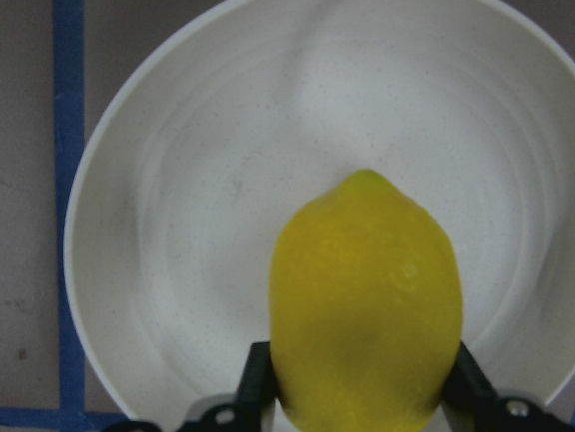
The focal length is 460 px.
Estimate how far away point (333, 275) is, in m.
0.125
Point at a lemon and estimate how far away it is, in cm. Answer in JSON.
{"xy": [364, 293], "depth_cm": 12.3}
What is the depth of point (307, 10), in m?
0.148
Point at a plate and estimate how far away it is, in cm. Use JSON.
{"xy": [322, 75], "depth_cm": 16.4}
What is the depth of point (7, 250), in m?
0.173
